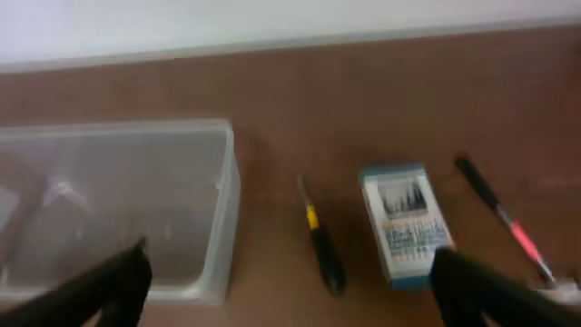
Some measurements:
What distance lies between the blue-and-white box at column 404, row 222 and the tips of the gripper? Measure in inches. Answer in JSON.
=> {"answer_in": 10.4}
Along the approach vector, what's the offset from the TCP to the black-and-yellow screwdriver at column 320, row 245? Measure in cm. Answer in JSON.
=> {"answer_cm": 19.3}
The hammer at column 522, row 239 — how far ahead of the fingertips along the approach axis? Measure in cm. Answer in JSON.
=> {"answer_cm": 19.1}
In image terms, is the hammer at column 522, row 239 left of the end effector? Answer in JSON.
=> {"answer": false}
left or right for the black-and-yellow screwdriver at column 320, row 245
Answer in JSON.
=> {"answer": "right"}
